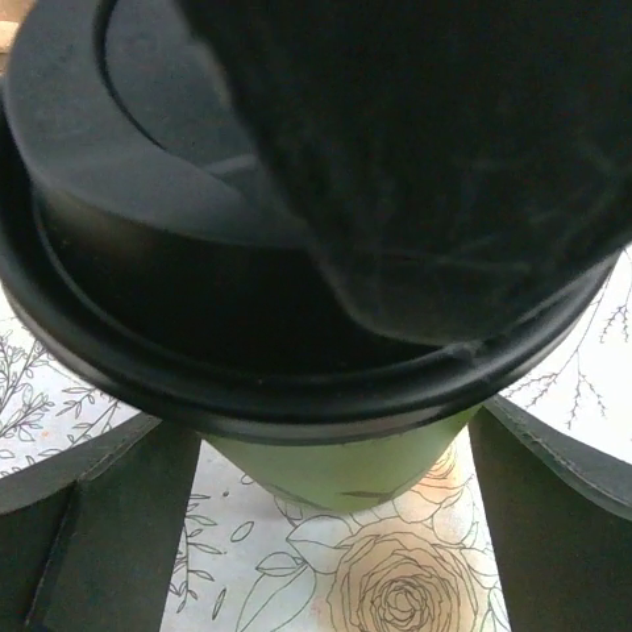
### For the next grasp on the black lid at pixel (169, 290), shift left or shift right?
Pretty sure it's left.

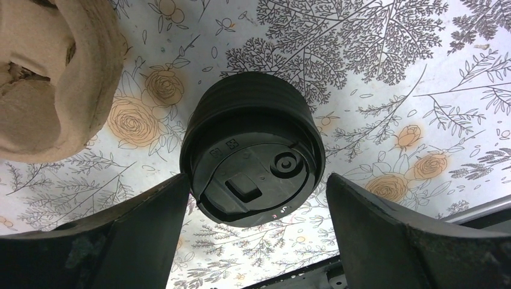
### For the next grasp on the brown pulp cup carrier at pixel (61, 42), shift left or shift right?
Pretty sure it's left.

